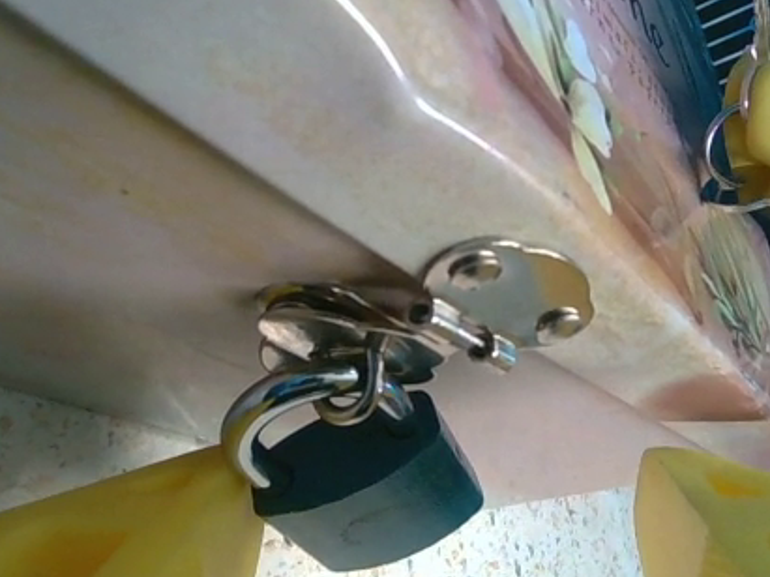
How far sideways must you move the gripper to be aligned with the padlock @ (362, 493)? Roughly is fine.
Answer: 1 centimetre to the left
